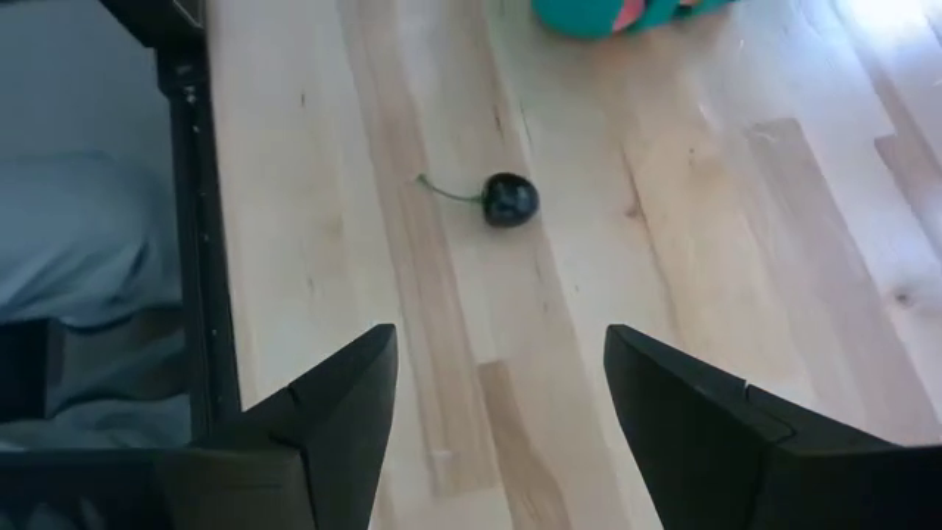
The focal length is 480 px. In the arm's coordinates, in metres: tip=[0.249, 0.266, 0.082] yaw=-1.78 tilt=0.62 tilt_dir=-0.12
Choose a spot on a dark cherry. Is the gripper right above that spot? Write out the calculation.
Dark cherry: at (511, 199)
Spot straight below the gripper: (508, 366)
Error right in the image ≈ 0.002 m
Error up in the image ≈ 0.067 m
Image right, in the arm's axes = (cos(yaw), sin(yaw)) = (cos(-1.78), sin(-1.78)) = (-0.208, -0.978)
Image up, in the arm's axes = (-sin(yaw), cos(yaw)) = (0.978, -0.208)
Move = error right * image right + error up * image up = 0.002 * (-0.208, -0.978) + 0.067 * (0.978, -0.208) = (0.065, -0.016) m
Target = tip + move = (0.249, 0.266) + (0.065, -0.016) = (0.314, 0.250) m
Distance to move = sqrt(0.065^2 + (-0.016)^2) = 0.067 m
Lined up (within 0.02 m)? 0.067 >= 0.02, so no
